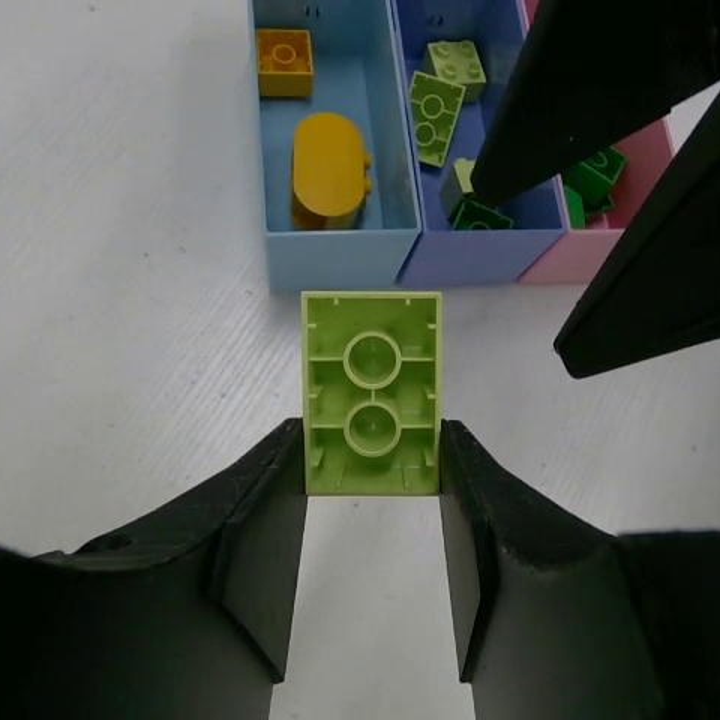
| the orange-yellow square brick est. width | 1.3 in |
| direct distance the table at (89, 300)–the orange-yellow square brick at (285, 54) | 7.2 in |
